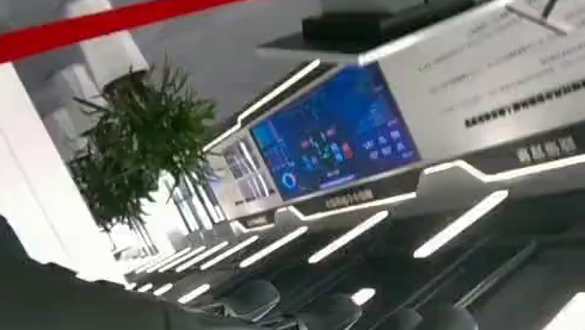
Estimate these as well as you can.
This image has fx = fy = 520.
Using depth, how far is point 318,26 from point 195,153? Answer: roughly 6.3 feet
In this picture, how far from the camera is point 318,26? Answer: Somewhere near 3.6 feet.
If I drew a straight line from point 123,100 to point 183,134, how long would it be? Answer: Somewhere around 1.2 feet.
